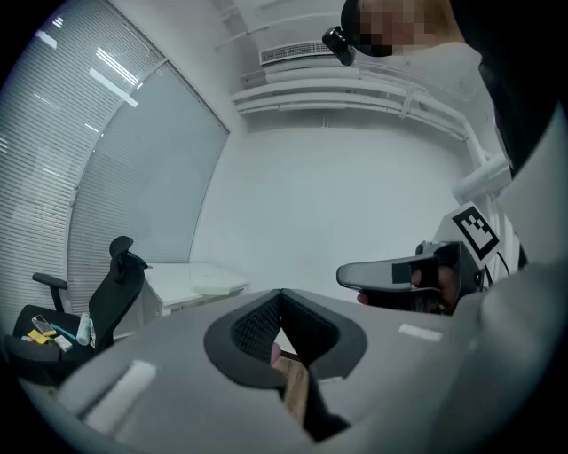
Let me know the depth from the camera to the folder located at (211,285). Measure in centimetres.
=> roughly 74.0 cm
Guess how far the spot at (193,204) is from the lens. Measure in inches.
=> roughly 47.4 in
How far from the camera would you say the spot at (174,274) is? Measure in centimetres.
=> roughly 80.2 cm
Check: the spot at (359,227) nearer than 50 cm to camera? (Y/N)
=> N
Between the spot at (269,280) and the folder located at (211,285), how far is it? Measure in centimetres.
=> roughly 62.2 cm
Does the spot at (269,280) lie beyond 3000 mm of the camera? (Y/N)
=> N
